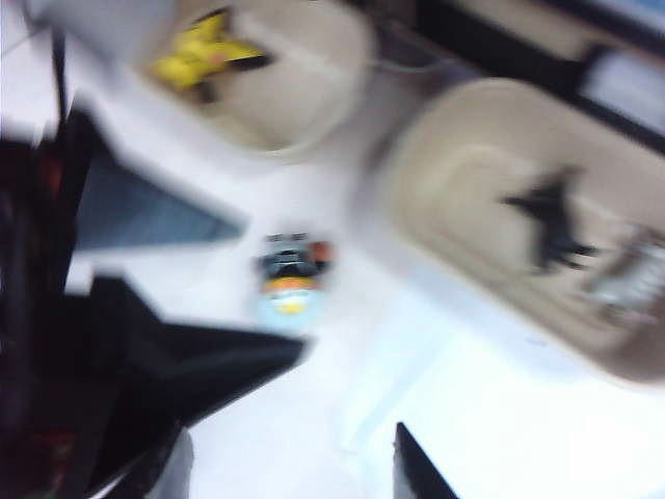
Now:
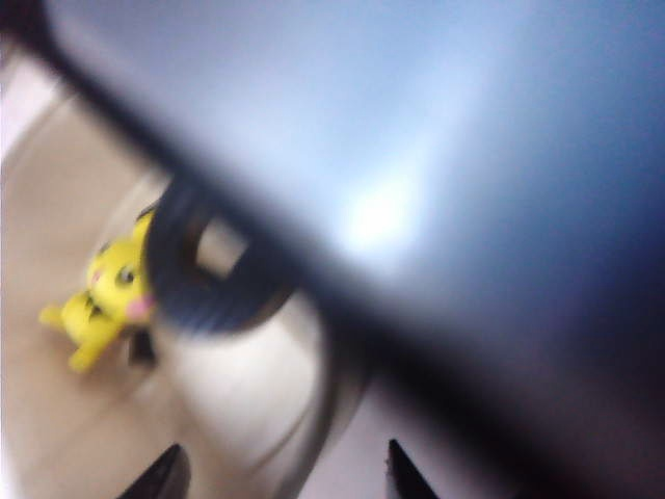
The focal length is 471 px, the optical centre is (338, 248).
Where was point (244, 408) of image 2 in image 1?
[264, 119]
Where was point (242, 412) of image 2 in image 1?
[263, 121]
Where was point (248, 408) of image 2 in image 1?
[267, 119]
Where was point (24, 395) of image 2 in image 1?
[163, 96]
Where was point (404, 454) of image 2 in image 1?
on the gripper
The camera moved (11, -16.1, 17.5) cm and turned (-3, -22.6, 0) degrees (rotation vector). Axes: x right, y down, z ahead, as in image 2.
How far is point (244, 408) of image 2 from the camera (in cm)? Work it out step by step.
In image 1: (264, 119)
Lens distortion: small
Without the rotation = (264, 119) rotated by (3, 22.6, 0) degrees = (453, 89)
Parallax in y = 89 - 408 = -319 px
Pixels from centre = 89 - 248 = -159 px
Depth = (focal length * move down - pixels from centre * move ahead) / parallax = (471 * (-16.1) - (-159) * 17.5) / (-319) = (-7583.1 - (-2782.5)) / (-319) = -4800.6 / (-319) = 15.0 cm
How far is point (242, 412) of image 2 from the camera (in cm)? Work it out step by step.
In image 1: (263, 121)
Lens distortion: small
Without the rotation = (263, 121) rotated by (3, 22.6, 0) degrees = (452, 92)
Parallax in y = 92 - 412 = -320 px
Pixels from centre = 92 - 248 = -156 px
Depth = (focal length * move down - pixels from centre * move ahead) / parallax = (471 * (-16.1) - (-156) * 17.5) / (-320) = (-7583.1 - (-2730)) / (-320) = -4853.1 / (-320) = 15.2 cm
